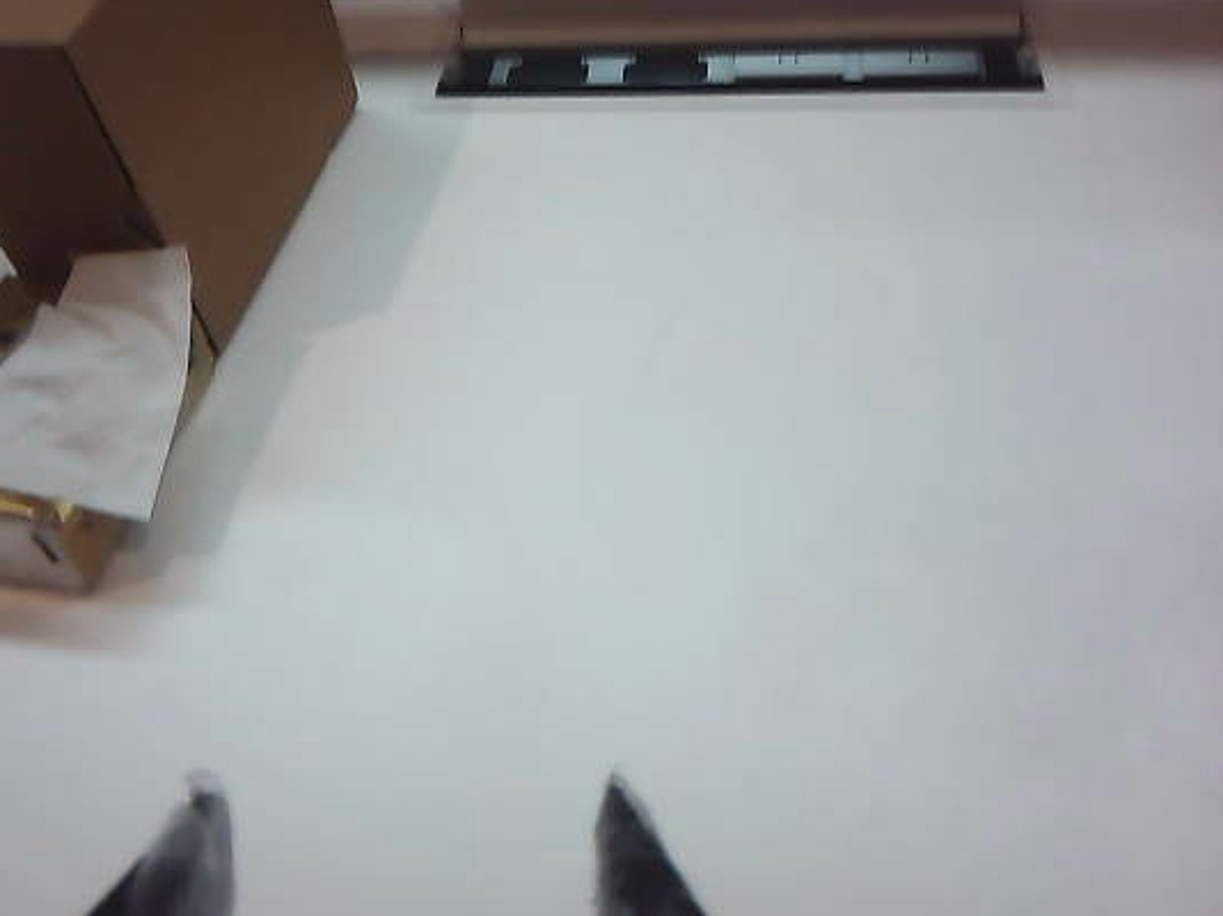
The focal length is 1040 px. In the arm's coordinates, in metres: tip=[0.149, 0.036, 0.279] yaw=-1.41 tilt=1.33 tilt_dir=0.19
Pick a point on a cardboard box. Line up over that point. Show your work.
Cardboard box: pixel (129, 83)
Going straight down, the gripper lands: below the image
Offset right in the image ≈ -0.182 m
Offset up in the image ≈ 0.365 m
Image right, in the arm's axes = (cos(yaw), sin(yaw)) = (cos(-1.41), sin(-1.41)) = (0.160, -0.987)
Image up, in the arm's axes = (-sin(yaw), cos(yaw)) = (0.987, 0.160)
Move = offset right × image right + offset up × image up = -0.182 × (0.160, -0.987) + 0.365 × (0.987, 0.160) = (0.331, 0.238) m
Goal = tip + move = (0.149, 0.036) + (0.331, 0.238) = (0.480, 0.274) m
Distance to move = √(0.331² + 0.238²) = 0.408 m
Lined up to begin with (within 0.02 m)? 0.408 ≥ 0.02, so no
